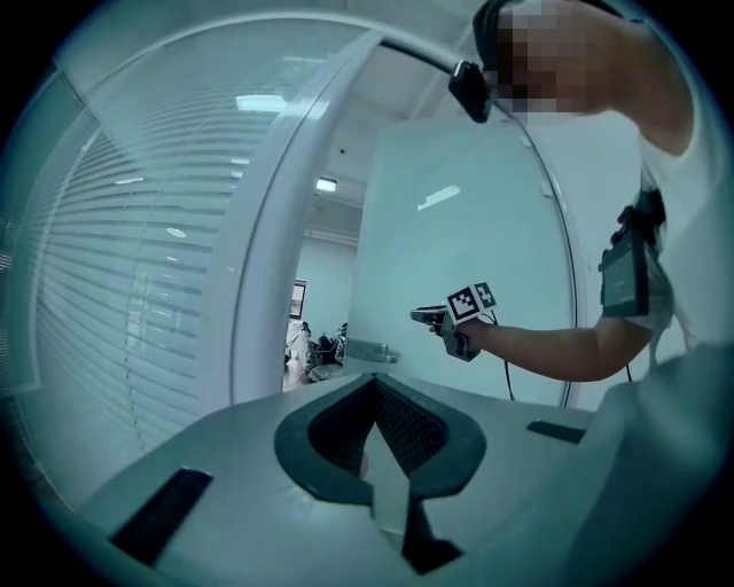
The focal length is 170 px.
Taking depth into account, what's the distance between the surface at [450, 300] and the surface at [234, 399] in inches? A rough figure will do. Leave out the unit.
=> 16
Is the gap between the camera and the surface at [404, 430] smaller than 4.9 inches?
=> Yes
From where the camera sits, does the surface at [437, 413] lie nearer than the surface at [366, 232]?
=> Yes
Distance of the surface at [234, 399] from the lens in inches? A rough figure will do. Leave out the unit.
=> 7
